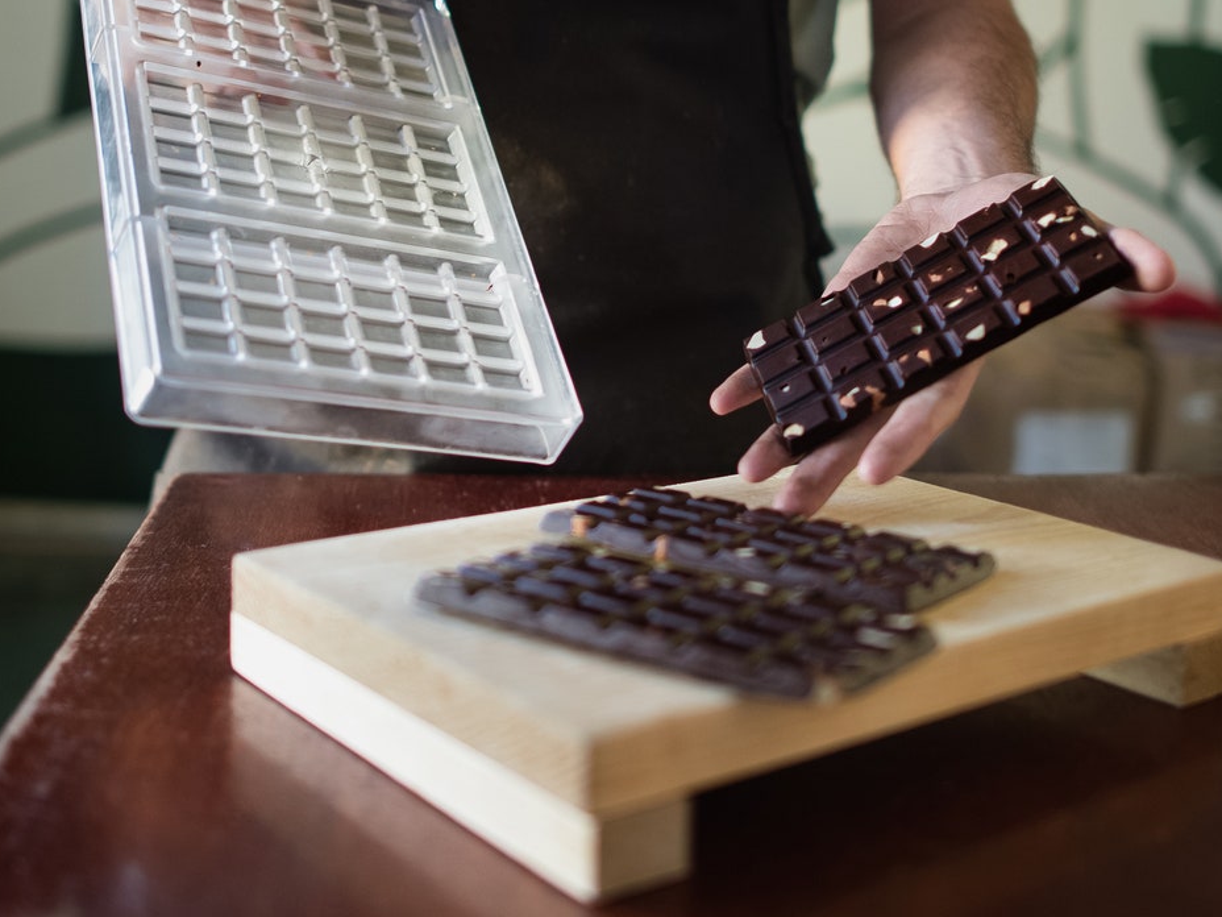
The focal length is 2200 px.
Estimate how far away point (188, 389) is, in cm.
82.8
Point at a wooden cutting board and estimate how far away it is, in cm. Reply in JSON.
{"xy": [668, 731], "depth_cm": 72.8}
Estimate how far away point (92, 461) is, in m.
2.535
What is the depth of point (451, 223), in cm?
95.0
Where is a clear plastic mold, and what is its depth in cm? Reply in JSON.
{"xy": [306, 207], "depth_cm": 91.9}
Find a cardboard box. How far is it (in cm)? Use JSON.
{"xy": [1054, 403], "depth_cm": 216.7}
